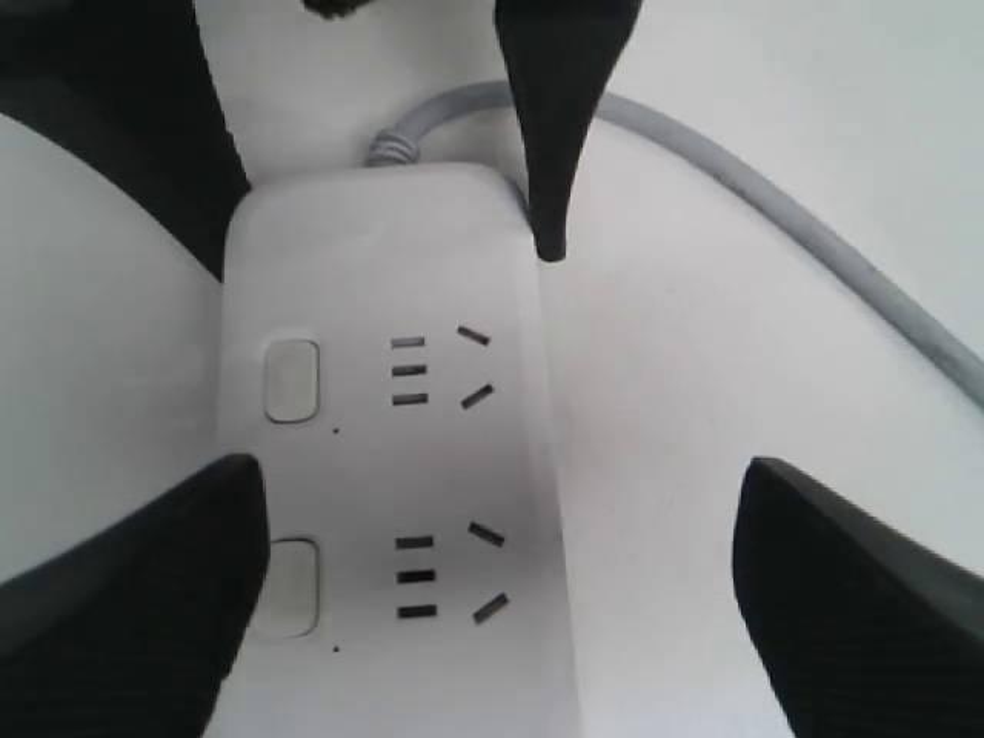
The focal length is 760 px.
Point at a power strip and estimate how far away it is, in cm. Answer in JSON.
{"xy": [400, 463], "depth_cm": 15.3}
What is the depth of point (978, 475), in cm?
17.5
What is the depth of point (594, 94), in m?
0.136
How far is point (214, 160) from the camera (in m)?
0.164
